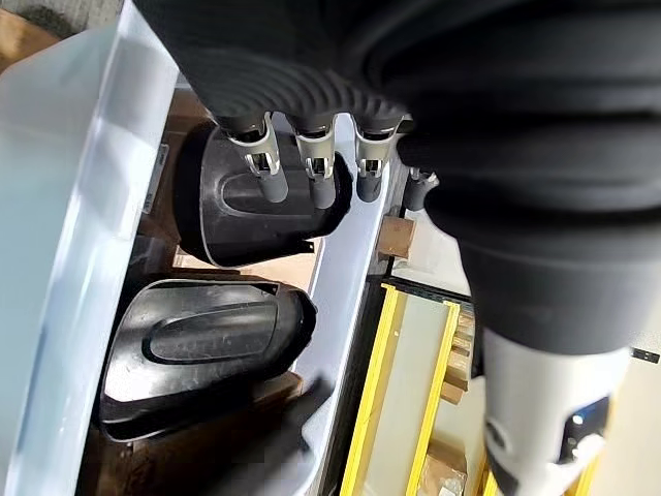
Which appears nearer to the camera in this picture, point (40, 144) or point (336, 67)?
point (336, 67)

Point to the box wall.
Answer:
(84, 207)

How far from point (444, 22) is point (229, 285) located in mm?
312

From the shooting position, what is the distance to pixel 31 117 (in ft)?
0.724

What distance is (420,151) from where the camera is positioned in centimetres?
6.4

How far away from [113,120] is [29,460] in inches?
6.08

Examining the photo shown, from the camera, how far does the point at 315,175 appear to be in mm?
167

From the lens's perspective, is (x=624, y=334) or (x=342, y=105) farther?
(x=342, y=105)

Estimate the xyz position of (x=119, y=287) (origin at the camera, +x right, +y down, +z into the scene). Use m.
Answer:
(-0.102, 0.010, 0.152)

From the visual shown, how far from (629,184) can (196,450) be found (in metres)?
0.386

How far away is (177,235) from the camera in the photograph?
0.275 m

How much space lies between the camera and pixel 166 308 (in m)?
0.282

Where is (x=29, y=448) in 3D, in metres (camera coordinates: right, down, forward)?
(-0.136, 0.081, 0.141)

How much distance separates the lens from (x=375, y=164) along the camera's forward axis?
15.8cm

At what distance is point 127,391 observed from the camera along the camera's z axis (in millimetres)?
270

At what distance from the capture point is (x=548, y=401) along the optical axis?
0.061 metres

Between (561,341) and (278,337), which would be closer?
(561,341)

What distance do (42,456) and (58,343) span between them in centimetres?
5.3
